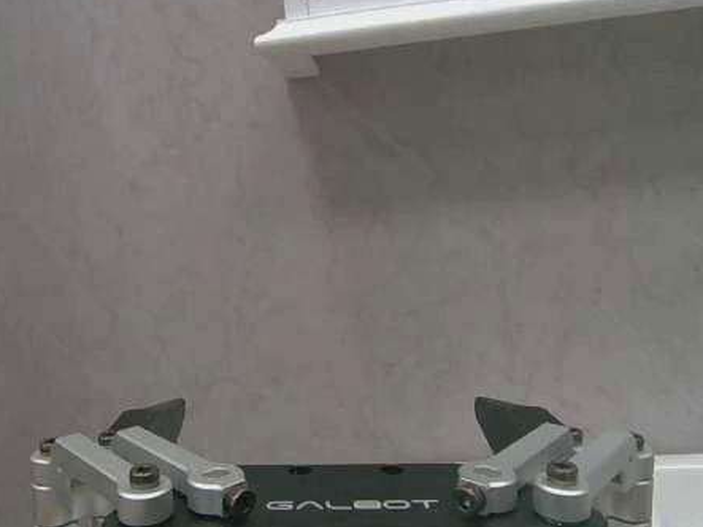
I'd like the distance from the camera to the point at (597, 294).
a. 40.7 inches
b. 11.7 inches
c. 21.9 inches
c
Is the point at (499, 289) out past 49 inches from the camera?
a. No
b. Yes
a
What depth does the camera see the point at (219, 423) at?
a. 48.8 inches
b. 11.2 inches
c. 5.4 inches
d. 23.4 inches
d
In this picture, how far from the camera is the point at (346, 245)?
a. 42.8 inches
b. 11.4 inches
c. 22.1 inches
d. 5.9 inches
c
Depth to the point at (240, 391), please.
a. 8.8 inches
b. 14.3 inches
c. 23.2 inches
c
